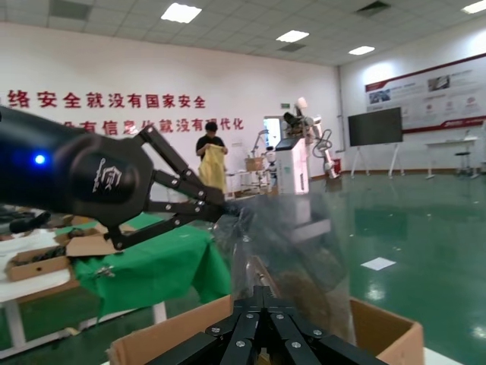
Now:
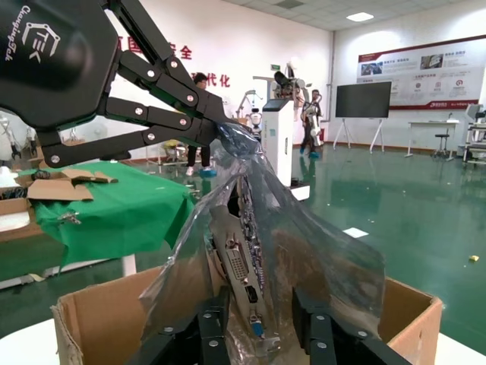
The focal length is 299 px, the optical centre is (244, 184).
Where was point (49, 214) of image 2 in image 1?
[87, 269]
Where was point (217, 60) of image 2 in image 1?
[229, 105]
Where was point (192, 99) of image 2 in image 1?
[202, 193]
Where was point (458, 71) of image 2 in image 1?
[468, 89]
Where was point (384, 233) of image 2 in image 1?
[413, 260]
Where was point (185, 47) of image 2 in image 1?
[198, 97]
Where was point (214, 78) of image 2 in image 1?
[228, 122]
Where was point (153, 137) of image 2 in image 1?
[178, 222]
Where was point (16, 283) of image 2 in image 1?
[54, 338]
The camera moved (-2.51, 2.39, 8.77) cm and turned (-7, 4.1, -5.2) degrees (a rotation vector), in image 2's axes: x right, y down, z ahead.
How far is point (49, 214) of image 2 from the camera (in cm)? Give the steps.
Same point in image 1: (87, 269)
Lens distortion: small
With the camera's turn undone = (87, 269) rotated by (7, -4.1, 5.2) degrees = (57, 218)
Disparity in x = 57 − 49 = 8 px, too small to triangulate
Depth by eye ≈ 94.1 cm
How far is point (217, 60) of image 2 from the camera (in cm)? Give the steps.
Same point in image 1: (229, 105)
Lens distortion: small
With the camera's turn undone = (229, 105) rotated by (7, -4.1, 5.2) degrees = (216, 62)
Disparity in y = 62 − 60 = 2 px, too small to triangulate
Depth by eye ≈ 596.4 cm
